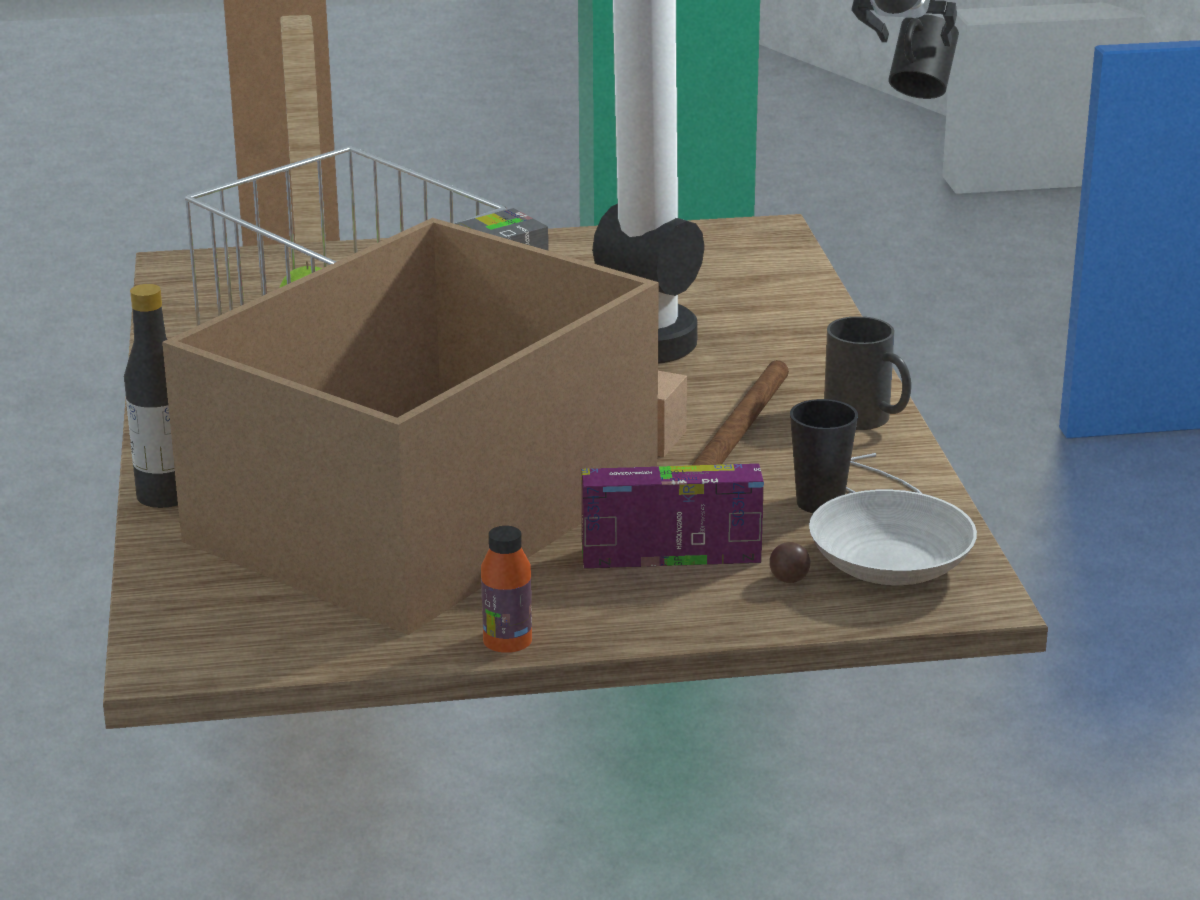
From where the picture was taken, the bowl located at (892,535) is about 2.38m away.
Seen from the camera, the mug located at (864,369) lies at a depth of 2.57m.
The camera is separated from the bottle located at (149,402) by 2.40m.
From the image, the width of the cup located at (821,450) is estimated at 0.06m.
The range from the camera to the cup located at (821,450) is 2.40m.
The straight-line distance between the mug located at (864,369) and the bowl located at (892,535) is 0.26m.
